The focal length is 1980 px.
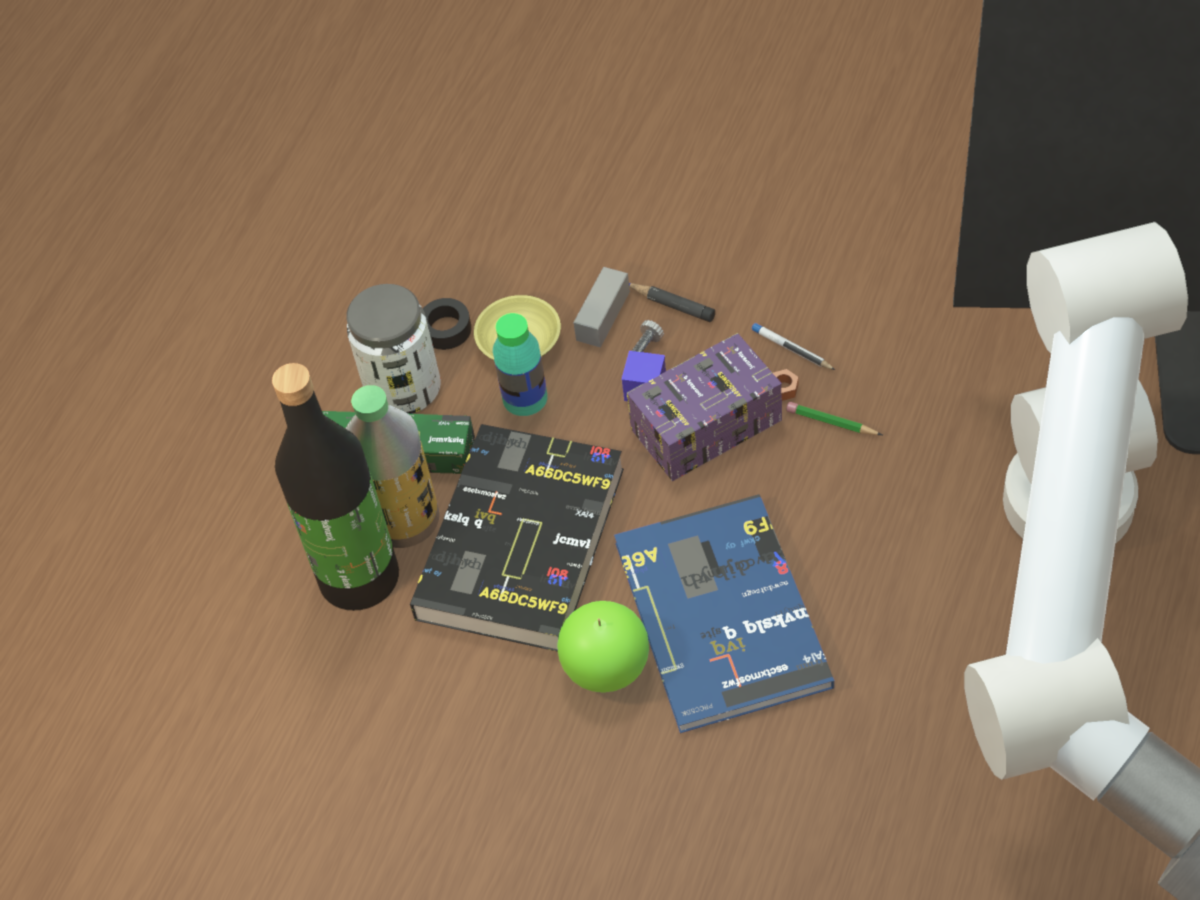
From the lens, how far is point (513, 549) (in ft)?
5.895

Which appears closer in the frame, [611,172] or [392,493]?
[392,493]

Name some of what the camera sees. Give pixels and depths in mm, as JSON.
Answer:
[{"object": "pencil", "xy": [830, 419], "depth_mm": 1877}, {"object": "box", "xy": [705, 406], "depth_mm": 1834}]

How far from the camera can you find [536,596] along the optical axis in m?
1.766

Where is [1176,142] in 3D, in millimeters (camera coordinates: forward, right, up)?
(1618, 471, 251)

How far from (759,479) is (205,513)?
1.727 ft

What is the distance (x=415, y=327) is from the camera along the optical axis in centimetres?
184.8

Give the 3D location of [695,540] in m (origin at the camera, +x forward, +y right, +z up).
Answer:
(1.804, 0.087, -0.082)

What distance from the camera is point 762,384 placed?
184.4 cm

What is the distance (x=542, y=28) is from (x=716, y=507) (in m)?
0.689

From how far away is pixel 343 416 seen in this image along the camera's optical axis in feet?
6.212

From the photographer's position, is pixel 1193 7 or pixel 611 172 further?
pixel 611 172

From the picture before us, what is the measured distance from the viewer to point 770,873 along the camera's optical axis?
64.14 inches

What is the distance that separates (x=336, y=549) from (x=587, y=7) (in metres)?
0.816

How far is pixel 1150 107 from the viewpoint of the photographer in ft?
5.211

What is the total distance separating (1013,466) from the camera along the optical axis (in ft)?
5.901

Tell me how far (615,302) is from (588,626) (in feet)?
1.318

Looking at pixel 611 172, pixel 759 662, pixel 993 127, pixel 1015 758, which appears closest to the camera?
pixel 1015 758
